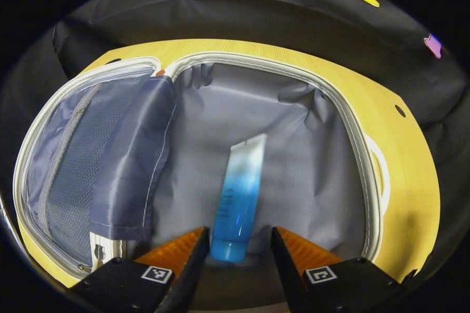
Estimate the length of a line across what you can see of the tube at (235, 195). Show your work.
Real span ≈ 3.1 cm
Endpoints: (221, 192), (256, 200)
Span in pixels = √((256 - 221)² + (200 - 192)²) = 36 px
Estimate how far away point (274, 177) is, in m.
0.174
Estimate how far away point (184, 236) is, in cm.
11.5
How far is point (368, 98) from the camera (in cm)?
31.8
